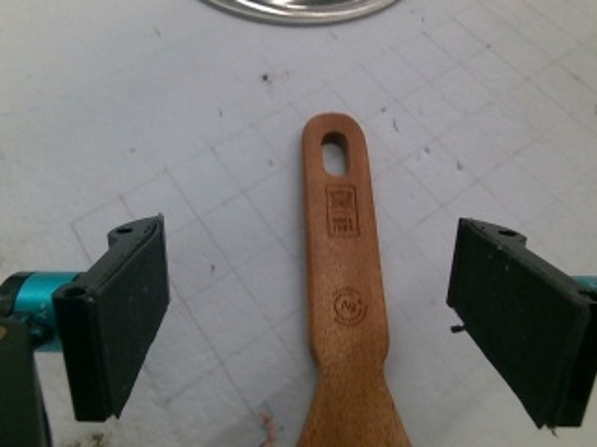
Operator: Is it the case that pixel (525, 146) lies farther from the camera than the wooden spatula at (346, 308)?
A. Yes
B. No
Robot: A
